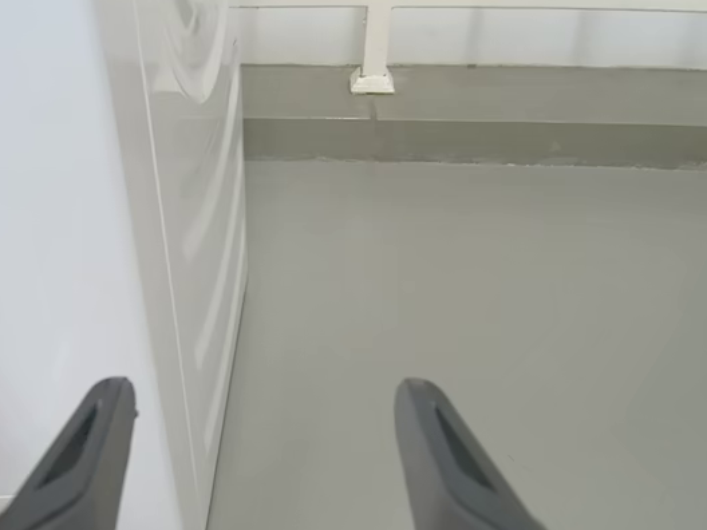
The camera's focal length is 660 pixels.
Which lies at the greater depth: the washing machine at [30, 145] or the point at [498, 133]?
The point at [498, 133]

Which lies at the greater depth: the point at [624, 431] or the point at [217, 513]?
The point at [624, 431]

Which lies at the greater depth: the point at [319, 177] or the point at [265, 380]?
The point at [319, 177]

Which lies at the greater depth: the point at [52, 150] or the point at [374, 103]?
The point at [374, 103]

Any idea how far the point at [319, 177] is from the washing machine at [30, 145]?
85.9 centimeters

